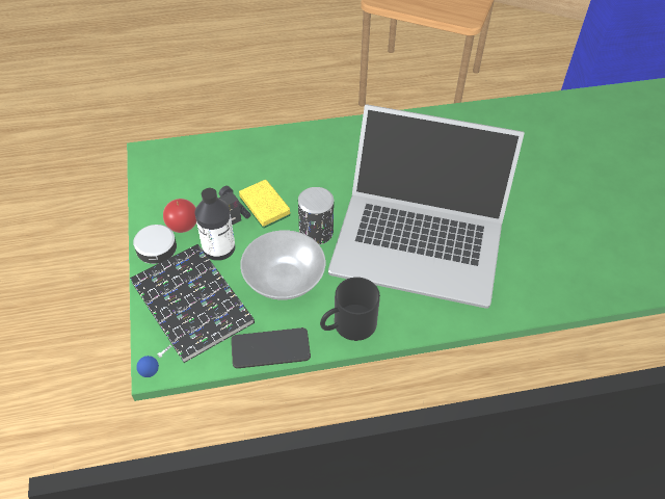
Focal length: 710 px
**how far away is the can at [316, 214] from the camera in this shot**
143 centimeters.

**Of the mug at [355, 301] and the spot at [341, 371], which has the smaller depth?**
The mug at [355, 301].

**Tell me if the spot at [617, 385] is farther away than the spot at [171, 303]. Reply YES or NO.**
NO.

